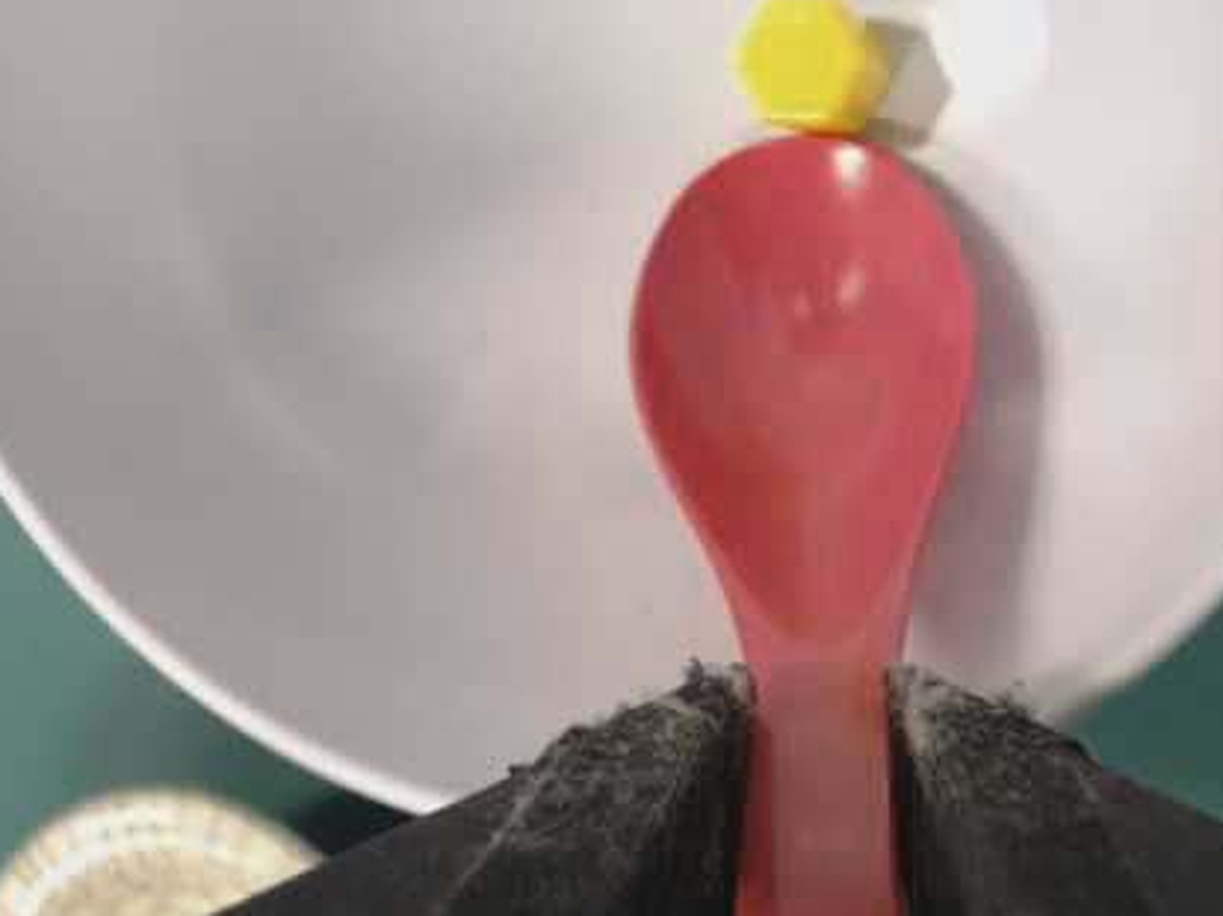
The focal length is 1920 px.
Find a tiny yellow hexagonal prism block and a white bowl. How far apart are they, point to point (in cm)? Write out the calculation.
Tiny yellow hexagonal prism block: pixel (810, 60), depth ~ 21.6 cm
White bowl: pixel (308, 353), depth ~ 22.4 cm
Offset across the image ~ 6.7 cm
Depth offset = 22.4 - 21.6 = 0.8 cm
Distance = sqrt(offset across the image**2 + depth offset**2) = sqrt(6.7**2 + 0.8**2) = 6.7 cm
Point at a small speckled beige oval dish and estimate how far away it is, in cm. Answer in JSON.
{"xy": [98, 893], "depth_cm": 24.8}
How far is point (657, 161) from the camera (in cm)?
23.6
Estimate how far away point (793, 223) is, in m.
0.214
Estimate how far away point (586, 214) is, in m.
0.237
